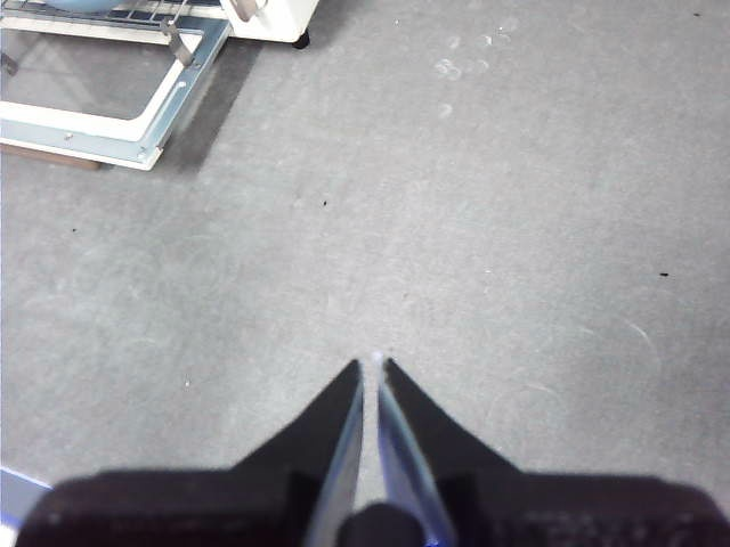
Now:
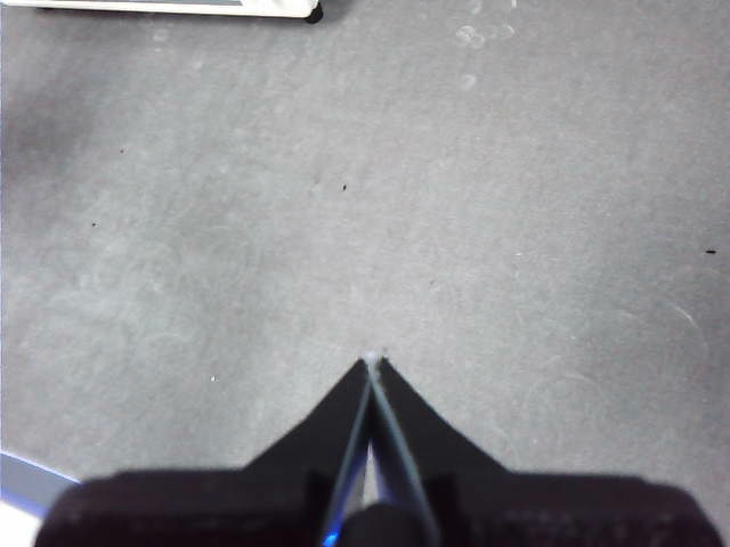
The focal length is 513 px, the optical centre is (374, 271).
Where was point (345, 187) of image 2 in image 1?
[325, 203]
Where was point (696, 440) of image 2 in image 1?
[649, 449]
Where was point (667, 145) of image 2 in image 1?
[626, 176]
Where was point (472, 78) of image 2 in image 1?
[449, 107]
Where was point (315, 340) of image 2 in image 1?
[291, 348]
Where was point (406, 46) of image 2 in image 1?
[388, 74]
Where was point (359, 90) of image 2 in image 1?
[342, 113]
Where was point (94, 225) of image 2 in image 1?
[74, 230]
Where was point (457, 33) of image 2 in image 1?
[436, 65]
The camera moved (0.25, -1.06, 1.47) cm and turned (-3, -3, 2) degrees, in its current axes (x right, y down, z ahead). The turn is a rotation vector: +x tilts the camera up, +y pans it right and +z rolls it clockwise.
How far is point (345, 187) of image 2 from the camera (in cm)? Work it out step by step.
In image 1: (325, 203)
Lens distortion: small
With the camera's turn undone = (325, 203) rotated by (3, 3, -2) degrees = (349, 177)
Shift in y = 177 - 187 = -10 px
Pixels from centre = 177 - 271 = -94 px
Depth = (focal length · move down - pixels from centre · move ahead) / shift = (513 · (-1.06) - (-94) · 1.47) / (-10) = (-543.78 - (-138.18)) / (-10) = -405.6 / (-10) = 40.6 cm
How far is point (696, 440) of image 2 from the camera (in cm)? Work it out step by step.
In image 1: (649, 449)
Lens distortion: small
With the camera's turn undone = (649, 449) rotated by (3, 3, -2) degrees = (685, 414)
Shift in y = 414 - 440 = -26 px
Pixels from centre = 414 - 271 = 143 px
Depth = (focal length · move down - pixels from centre · move ahead) / shift = (513 · (-1.06) - 143 · 1.47) / (-26) = (-543.78 - 210.21) / (-26) = -753.99 / (-26) = 29.0 cm
